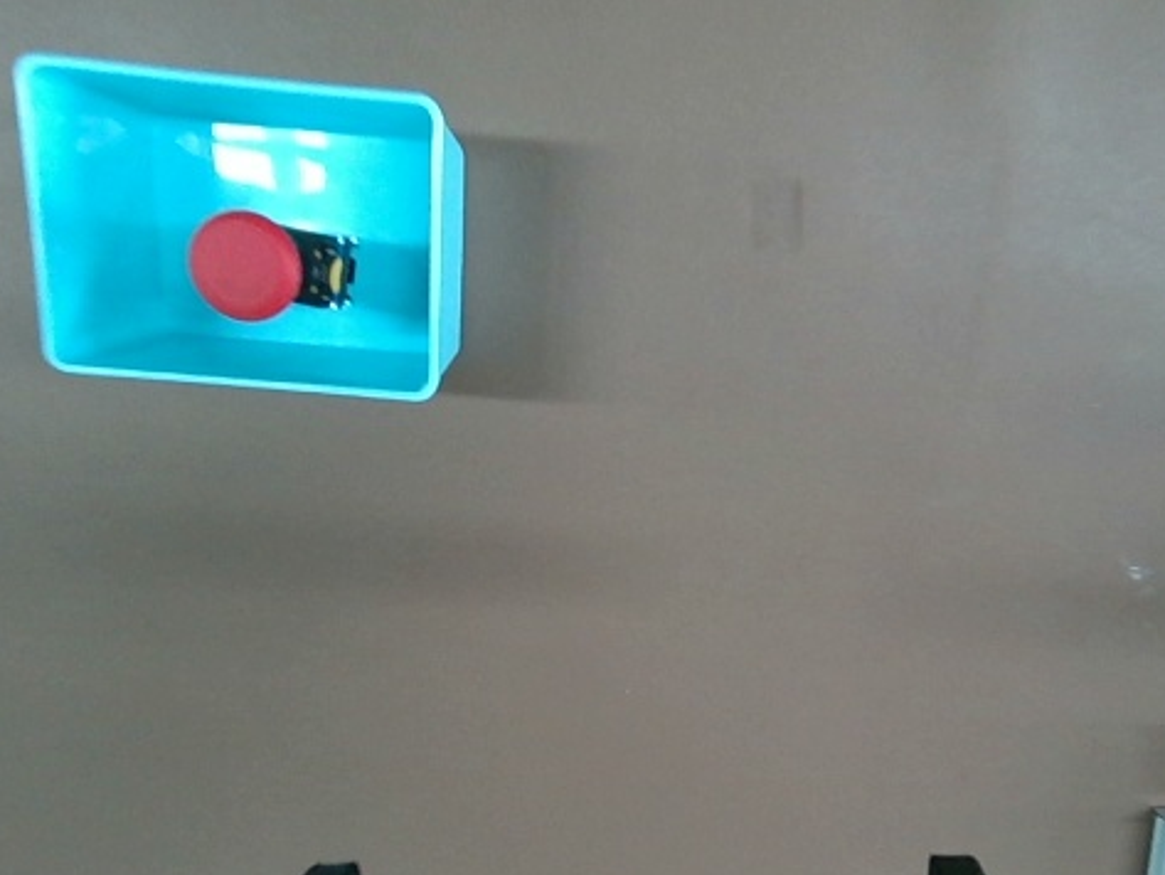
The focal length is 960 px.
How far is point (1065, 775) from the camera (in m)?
0.498
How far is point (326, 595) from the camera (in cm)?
45.3
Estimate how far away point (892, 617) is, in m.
0.469
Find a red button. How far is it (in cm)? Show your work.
Pixel: (247, 269)
Edges: (190, 264), (301, 264)
Size in the image = 301 - 190 = 111 px
Actual size ≈ 3.8 cm
Depth = focal length · actual size / size in the image = 960 · 3.8 / 111 = 32.9 cm
